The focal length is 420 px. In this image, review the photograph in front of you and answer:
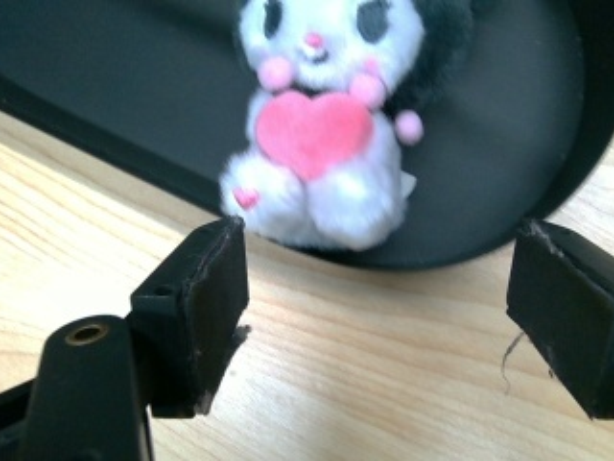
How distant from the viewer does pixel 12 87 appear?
18.3 cm

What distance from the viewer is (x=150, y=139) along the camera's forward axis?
171mm

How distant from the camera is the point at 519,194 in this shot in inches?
5.84

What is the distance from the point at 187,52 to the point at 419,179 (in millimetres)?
106

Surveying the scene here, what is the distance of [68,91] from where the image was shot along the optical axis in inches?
7.04

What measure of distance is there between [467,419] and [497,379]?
18mm

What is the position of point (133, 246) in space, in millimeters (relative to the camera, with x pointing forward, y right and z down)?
(170, -68, 6)

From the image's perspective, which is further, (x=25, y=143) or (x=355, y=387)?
(x=25, y=143)

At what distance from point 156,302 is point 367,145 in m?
0.074

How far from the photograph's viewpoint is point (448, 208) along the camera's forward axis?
0.152 meters

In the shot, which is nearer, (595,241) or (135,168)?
(595,241)

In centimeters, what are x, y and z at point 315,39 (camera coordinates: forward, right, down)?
(12.1, 0.3, -5.6)

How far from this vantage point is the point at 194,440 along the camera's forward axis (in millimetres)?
160

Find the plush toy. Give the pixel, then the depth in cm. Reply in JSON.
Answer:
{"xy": [323, 123], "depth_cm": 11.8}

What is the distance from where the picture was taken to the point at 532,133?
150 millimetres

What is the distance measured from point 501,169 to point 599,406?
0.103 meters

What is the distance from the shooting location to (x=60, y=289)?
17.3 centimetres
